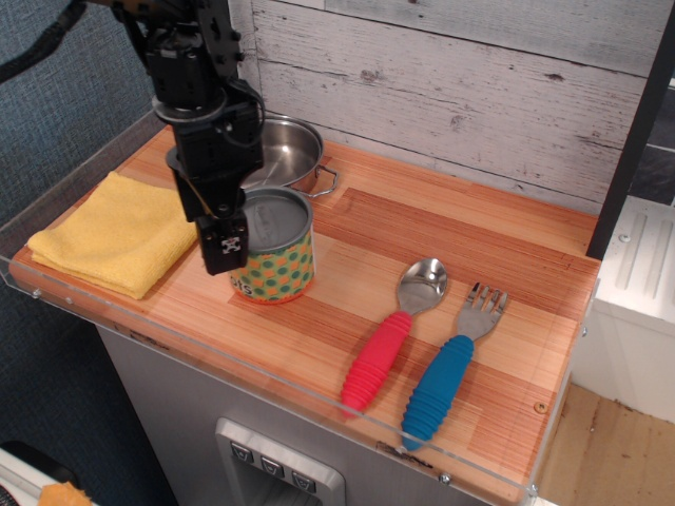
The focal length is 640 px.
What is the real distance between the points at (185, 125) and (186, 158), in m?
0.025
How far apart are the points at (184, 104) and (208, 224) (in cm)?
6.8
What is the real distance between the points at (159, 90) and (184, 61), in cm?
2.5
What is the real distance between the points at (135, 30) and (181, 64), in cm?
2.8
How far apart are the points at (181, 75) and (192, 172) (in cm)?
6.0
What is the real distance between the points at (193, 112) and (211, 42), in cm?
4.3
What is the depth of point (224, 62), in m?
0.336
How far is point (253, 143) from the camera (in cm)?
37.4
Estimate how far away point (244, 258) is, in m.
0.401
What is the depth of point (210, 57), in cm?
32.3
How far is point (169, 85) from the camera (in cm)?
33.7
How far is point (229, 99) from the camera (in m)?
0.356
